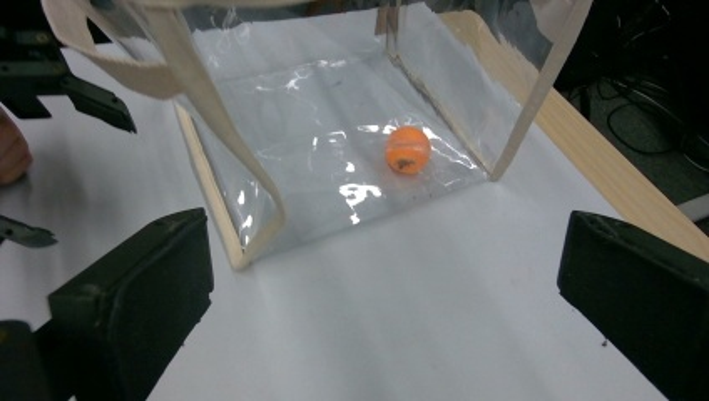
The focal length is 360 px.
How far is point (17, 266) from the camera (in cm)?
24.8
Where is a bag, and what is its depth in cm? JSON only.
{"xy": [296, 79], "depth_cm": 38.5}
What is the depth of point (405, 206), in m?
0.314
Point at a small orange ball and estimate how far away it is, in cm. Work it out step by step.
Pixel: (407, 152)
Edge pixels: (408, 126), (408, 172)
Size in pixels = 172 - 126 = 46 px
Physical size ~ 4.2 cm
Distance from the camera = focal length * physical size / size in pixels = 360 * 4.2 / 46 = 32.9 cm
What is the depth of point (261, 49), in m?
0.395
